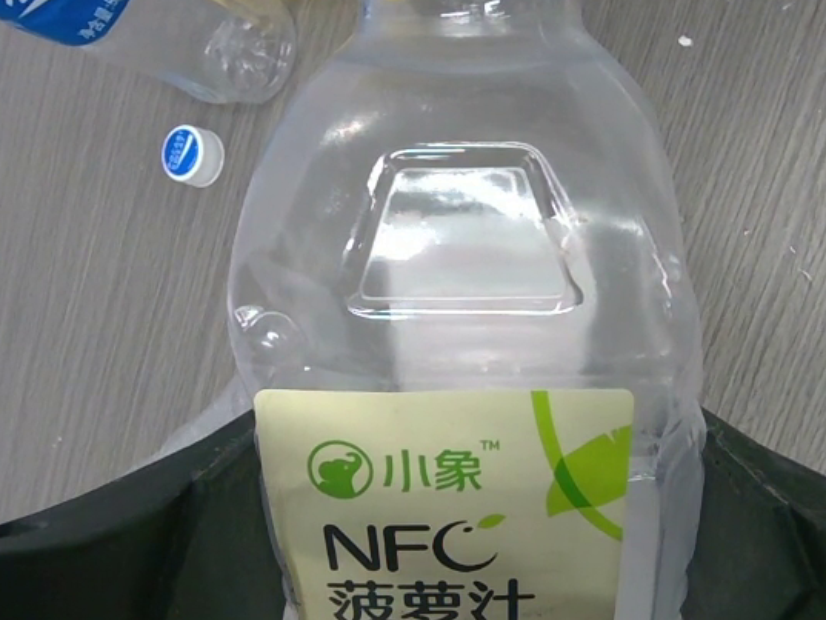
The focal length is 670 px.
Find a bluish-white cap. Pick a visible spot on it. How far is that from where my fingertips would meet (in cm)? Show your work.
Where the fingertips would meet: pixel (479, 405), depth ~ 14.9 cm
Bluish-white cap: pixel (193, 156), depth ~ 34.2 cm
Ahead = object depth - fingertip depth = 34.2 - 14.9 = 19.3 cm
Right of the fingertips ~ -15.2 cm
Down from the fingertips ~ -10.4 cm
Total distance = sqrt(ahead**2 + right**2 + down**2) = sqrt(19.3**2 + (-15.2)**2 + (-10.4)**2) = 26.7 cm
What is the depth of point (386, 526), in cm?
9.4
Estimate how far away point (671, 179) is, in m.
0.26
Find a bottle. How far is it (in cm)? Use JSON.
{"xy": [463, 322], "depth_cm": 8.5}
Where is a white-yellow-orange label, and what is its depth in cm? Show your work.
Pixel: (446, 494)
Edges: (277, 540), (620, 540)
Apparent size = 620 - 277 = 343 px
Real size ~ 5.0 cm
Distance from the camera = focal length * real size / apparent size = 670 * 5.0 / 343 = 9.8 cm
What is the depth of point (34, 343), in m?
0.41
